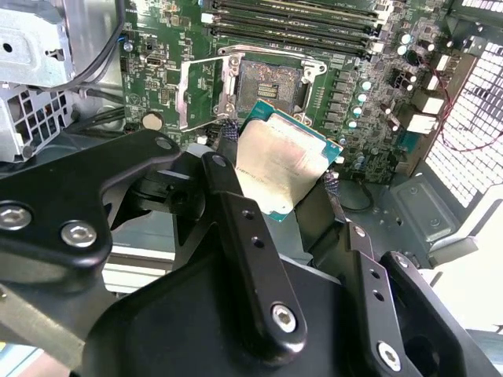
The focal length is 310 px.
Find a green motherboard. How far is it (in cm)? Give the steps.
Position in the image: (325, 60)
Edge pixels: (124, 91), (413, 91)
Span in pixels = 413 − 124 = 289 px
Physical span ≈ 28.5 cm
Depth = focal length × physical span / span in pixels = 310 × 28.5 / 289 = 30.6 cm
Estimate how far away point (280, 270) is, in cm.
7.4
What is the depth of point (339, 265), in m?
0.104
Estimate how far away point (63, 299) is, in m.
0.061
